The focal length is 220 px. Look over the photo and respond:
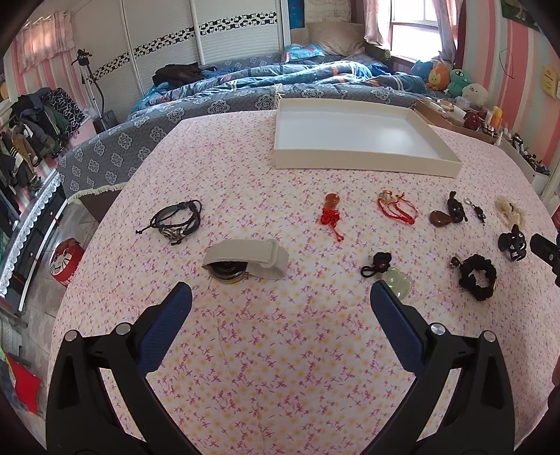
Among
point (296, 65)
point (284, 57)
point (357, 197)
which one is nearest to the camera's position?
point (357, 197)

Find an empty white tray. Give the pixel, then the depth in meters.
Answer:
(364, 163), 0.290 meters

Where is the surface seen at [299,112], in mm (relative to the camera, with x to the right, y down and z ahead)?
(45, -258, 441)

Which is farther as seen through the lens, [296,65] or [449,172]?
[296,65]

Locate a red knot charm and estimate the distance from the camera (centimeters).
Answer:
(331, 213), 23.5 centimeters

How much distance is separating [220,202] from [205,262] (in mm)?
100

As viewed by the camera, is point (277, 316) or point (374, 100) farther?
point (374, 100)

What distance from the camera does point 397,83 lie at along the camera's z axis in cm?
78.0

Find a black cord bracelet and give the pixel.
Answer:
(176,219)

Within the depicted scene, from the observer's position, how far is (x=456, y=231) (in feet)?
0.722

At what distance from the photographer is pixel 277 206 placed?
263mm

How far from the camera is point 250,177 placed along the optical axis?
0.988ft

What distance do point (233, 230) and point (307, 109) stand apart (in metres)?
0.359

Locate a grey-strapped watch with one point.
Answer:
[246,261]

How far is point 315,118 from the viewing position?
1.374 feet

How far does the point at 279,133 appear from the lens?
38.1 centimetres

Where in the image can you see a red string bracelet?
(397, 208)

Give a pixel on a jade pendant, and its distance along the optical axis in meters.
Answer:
(396,277), 0.180 meters

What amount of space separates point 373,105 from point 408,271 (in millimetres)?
408

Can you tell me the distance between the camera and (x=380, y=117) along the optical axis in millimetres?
431

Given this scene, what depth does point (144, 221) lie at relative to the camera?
0.862 ft

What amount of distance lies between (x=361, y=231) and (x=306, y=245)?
0.066 meters

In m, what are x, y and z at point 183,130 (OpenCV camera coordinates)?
(-0.229, -0.230, 0.444)
